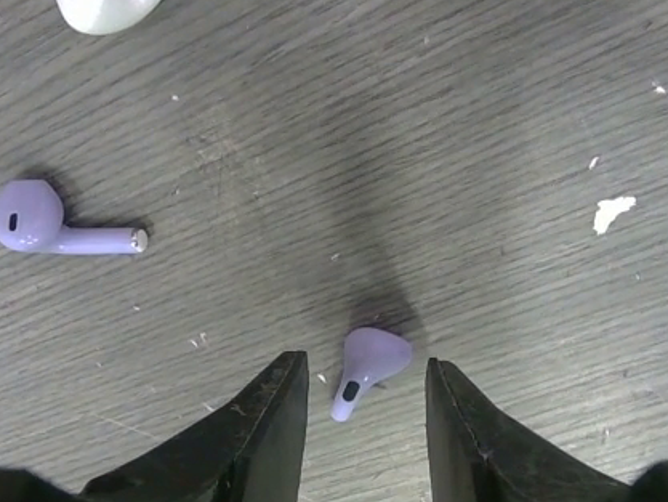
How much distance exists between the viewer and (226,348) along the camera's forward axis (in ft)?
0.541

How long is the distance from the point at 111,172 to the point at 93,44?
0.027 meters

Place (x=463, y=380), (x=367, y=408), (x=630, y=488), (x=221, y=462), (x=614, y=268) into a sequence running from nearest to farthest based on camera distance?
(x=630, y=488), (x=221, y=462), (x=463, y=380), (x=614, y=268), (x=367, y=408)

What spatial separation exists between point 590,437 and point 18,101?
0.534 ft

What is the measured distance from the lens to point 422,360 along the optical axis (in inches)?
6.29

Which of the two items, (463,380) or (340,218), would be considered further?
(340,218)

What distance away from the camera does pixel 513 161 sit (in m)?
0.133

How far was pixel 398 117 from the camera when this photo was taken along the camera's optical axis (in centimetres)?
13.2

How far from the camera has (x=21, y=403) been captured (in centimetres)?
18.3

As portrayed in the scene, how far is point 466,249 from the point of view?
14.4 centimetres

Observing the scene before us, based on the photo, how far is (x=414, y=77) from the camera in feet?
0.420

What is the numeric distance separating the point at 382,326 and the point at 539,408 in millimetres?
49

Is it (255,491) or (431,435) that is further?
(431,435)

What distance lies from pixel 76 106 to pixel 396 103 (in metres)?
0.068

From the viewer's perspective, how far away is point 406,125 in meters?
0.133

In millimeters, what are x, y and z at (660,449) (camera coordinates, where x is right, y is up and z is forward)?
(91, -55, 164)

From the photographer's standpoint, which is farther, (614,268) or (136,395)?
(136,395)

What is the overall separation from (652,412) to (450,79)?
0.340ft

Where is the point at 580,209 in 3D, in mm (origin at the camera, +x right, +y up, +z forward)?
(54, 9, 136)

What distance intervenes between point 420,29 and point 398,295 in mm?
60

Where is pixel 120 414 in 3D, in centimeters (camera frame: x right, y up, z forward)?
(-6.1, -4.7, 18.0)

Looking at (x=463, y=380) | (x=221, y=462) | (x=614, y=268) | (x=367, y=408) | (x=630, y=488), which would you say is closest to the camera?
(x=630, y=488)

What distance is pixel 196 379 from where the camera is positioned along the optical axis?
17.1cm
